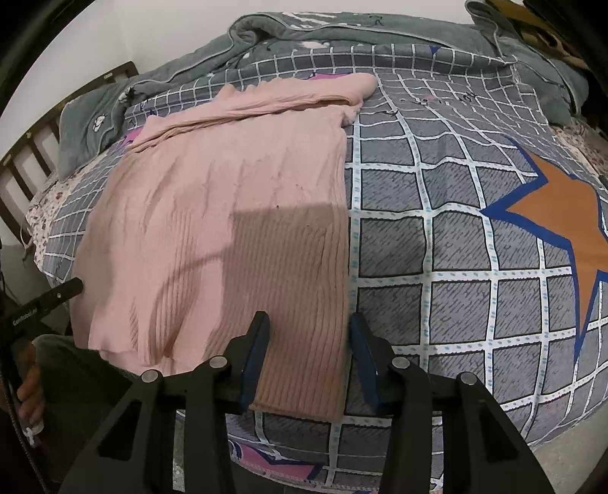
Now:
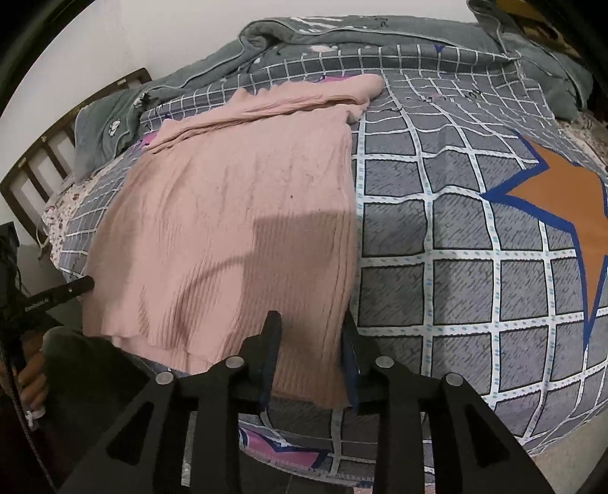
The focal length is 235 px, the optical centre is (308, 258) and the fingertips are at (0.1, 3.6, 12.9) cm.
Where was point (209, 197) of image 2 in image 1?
[193, 200]
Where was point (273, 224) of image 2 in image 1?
[258, 232]
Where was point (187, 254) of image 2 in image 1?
[171, 260]
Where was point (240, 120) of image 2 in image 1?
[227, 119]
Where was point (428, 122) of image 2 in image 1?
[426, 128]
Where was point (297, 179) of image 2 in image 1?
[286, 187]
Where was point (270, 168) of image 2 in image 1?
[258, 173]
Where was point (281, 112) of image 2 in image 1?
[270, 111]
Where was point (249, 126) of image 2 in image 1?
[236, 126]
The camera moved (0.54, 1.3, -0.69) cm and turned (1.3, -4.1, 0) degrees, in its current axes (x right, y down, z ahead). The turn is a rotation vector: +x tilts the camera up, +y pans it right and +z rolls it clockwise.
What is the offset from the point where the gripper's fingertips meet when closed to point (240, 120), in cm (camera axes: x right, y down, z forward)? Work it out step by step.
Same point in image 1: (227, 119)
Lens distortion: too large to triangulate
Estimated depth ~ 25.6 cm
Right of the camera ~ -8.8 cm
Down from the camera ~ -17.9 cm
Offset = (right, down, depth) - fingertips = (-8.8, -17.9, 25.6) - (0.1, 3.6, 12.9) = (-8.9, -21.5, 12.7) cm
Would the fingertips close on that exact spot? no
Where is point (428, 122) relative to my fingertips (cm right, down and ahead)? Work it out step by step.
Same point in image 1: (426, 128)
Lens distortion: too large to triangulate
Estimated depth ~ 15.9 cm
Right of the camera ~ 10.4 cm
Down from the camera ~ -11.9 cm
Offset = (right, down, depth) - fingertips = (10.4, -11.9, 15.9) - (0.1, 3.6, 12.9) = (10.3, -15.5, 3.0) cm
Would the fingertips close on that exact spot? no
